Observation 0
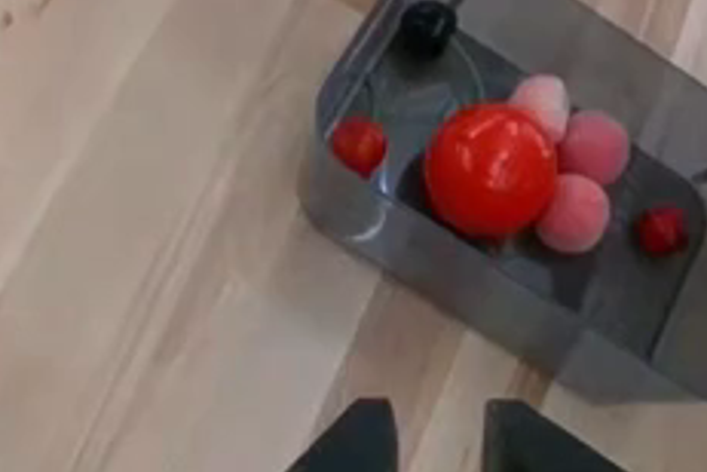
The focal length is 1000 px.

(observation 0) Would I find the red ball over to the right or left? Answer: Right.
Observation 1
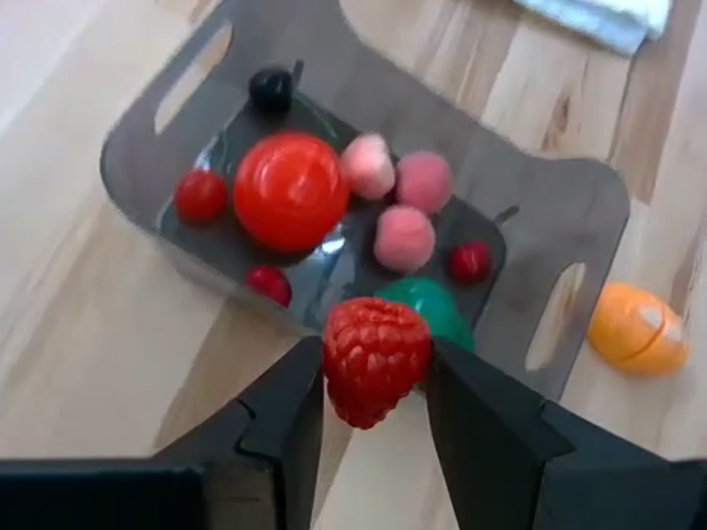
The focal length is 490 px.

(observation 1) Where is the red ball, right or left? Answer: Left.
